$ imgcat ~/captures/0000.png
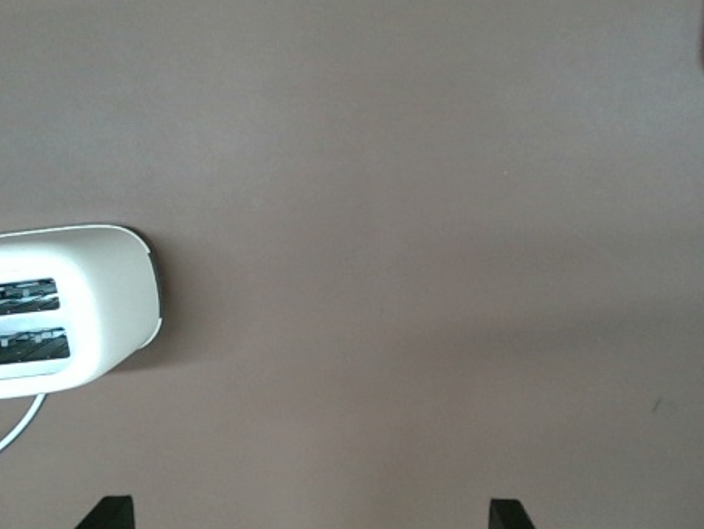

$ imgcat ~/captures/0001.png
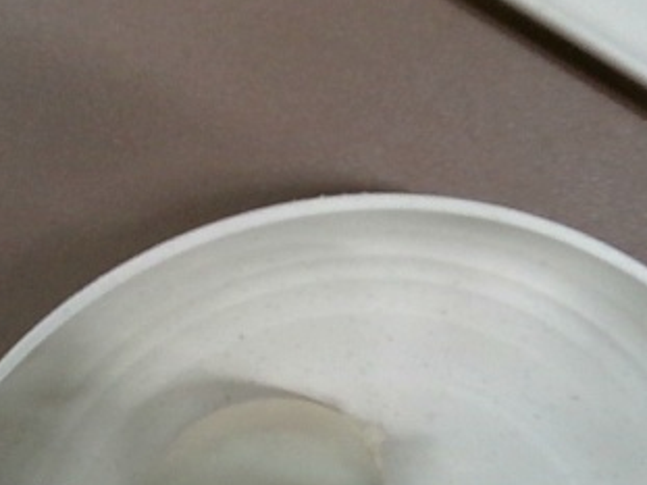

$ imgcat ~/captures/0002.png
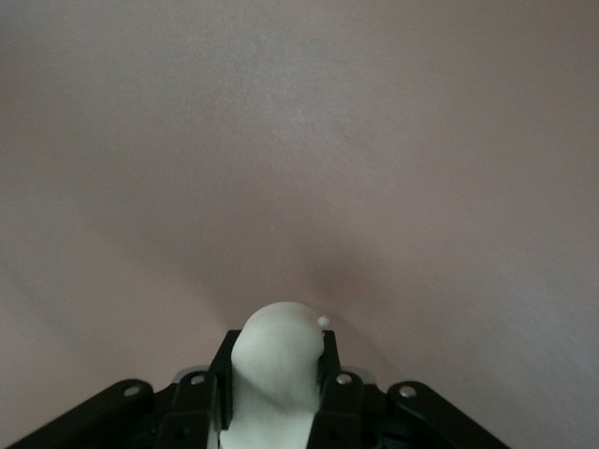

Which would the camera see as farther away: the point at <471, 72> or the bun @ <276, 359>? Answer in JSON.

{"estimate": "point at <471, 72>"}

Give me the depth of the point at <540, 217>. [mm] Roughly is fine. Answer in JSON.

{"estimate_mm": 154}

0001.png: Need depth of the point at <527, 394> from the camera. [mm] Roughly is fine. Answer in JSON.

{"estimate_mm": 174}

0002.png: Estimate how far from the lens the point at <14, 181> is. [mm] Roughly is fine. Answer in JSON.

{"estimate_mm": 224}

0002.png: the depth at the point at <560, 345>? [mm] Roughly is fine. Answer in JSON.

{"estimate_mm": 155}

